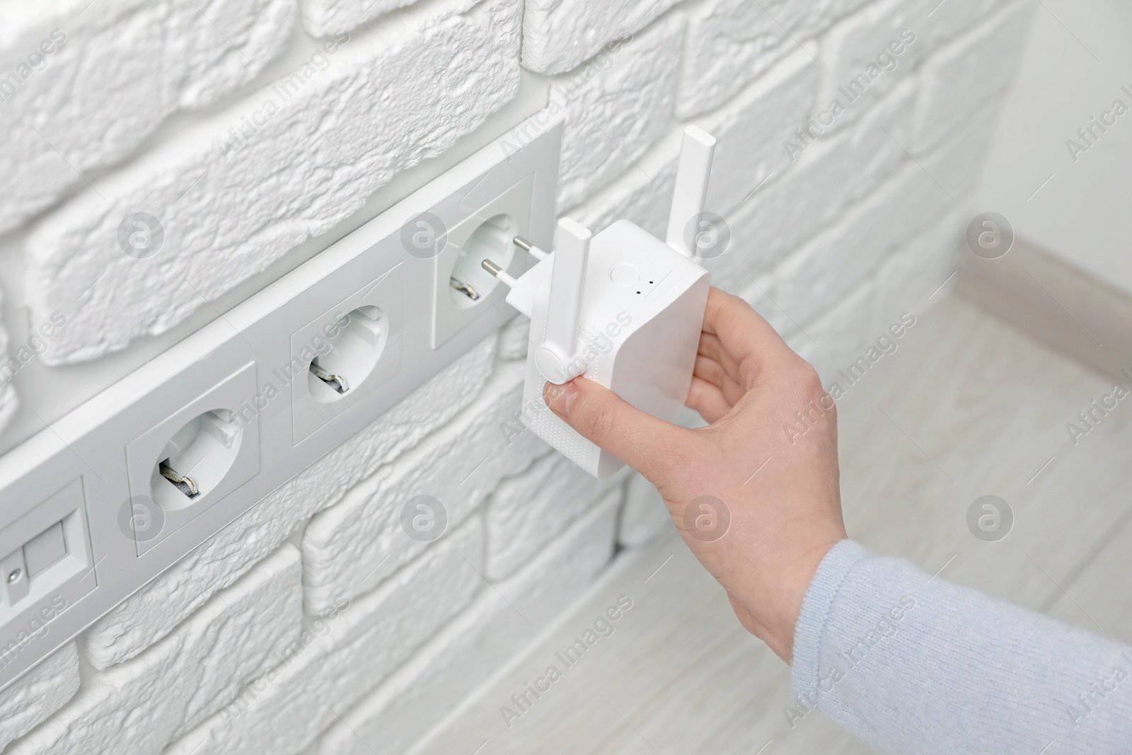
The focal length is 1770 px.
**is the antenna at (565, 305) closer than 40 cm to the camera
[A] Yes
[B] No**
[B]

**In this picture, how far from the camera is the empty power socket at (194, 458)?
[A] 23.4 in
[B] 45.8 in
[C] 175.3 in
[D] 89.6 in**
[A]

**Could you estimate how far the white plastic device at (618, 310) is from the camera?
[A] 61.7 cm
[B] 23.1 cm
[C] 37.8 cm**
[A]

